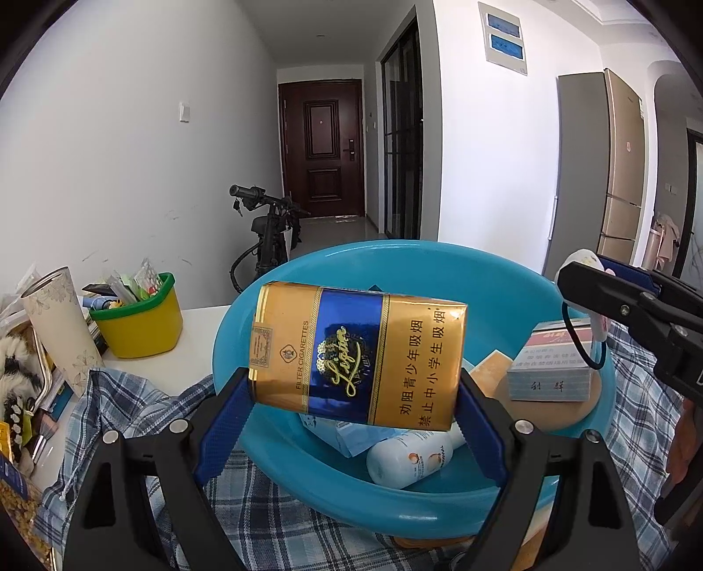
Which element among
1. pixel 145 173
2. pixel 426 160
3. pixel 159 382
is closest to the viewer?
pixel 159 382

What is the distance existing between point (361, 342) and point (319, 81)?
170.22 inches

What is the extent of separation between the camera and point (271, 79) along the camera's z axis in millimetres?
2530

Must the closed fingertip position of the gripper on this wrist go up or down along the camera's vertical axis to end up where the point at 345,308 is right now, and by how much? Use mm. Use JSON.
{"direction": "up", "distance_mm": 30}

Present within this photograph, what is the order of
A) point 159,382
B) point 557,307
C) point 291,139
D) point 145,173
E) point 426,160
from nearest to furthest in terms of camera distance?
point 557,307 → point 159,382 → point 145,173 → point 426,160 → point 291,139

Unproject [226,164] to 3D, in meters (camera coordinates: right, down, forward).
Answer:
(-0.807, -0.858, 1.472)

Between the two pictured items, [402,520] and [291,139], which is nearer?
[402,520]

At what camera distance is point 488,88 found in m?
1.060

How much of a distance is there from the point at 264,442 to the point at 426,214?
1.731m

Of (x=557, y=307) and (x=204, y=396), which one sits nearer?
(x=204, y=396)

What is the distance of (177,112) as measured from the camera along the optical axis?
2.533 feet

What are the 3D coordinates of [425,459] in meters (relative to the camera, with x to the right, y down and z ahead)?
(0.051, 0.112, 0.157)

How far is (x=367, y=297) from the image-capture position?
0.106 m

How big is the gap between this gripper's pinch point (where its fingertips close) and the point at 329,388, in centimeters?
3.1

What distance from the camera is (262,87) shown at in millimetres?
2157

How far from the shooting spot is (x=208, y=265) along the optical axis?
4.144 feet

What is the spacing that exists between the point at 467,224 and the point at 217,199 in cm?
148.6

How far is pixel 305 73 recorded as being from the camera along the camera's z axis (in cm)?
291.6

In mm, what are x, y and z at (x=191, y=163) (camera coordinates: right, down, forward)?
(-754, -631, 1002)

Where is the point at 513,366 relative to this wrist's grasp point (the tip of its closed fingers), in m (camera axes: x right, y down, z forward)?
(0.102, 0.009, 0.013)

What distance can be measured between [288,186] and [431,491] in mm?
4157

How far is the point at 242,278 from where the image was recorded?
1.785 meters

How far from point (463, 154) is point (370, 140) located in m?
2.386

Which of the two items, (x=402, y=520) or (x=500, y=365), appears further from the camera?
(x=500, y=365)

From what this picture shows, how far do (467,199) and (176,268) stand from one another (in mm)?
1532

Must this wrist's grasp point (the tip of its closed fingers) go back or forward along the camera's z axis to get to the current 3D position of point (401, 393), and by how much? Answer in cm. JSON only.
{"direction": "back", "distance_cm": 3.3}

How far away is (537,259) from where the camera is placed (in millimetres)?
1621
